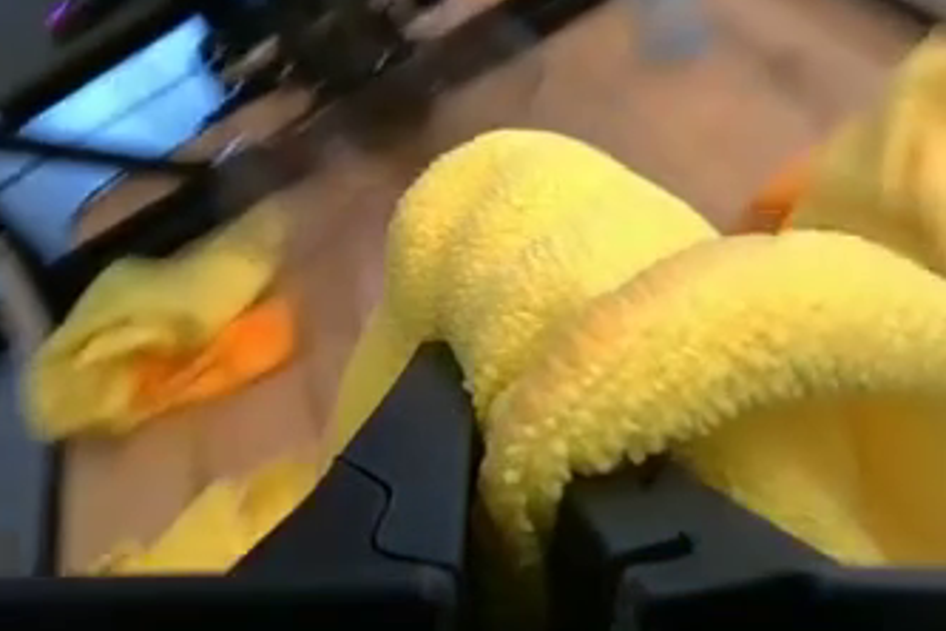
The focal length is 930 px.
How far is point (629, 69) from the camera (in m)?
0.775
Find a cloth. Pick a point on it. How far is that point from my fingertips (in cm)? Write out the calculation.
Where the fingertips would meet: pixel (489, 385), depth ≈ 10.9 cm
Cloth: pixel (171, 333), depth ≈ 71.2 cm
Forward = object depth − fingertip depth = 71.2 − 10.9 = 60.3 cm
Right of the fingertips ≈ -18.7 cm
Down from the fingertips ≈ 6.3 cm
Straight-line distance = √(forward² + right² + down²) = √(60.3² + (-18.7)² + 6.3²) = 63.4 cm
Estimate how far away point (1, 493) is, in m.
0.791
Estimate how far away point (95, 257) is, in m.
0.928
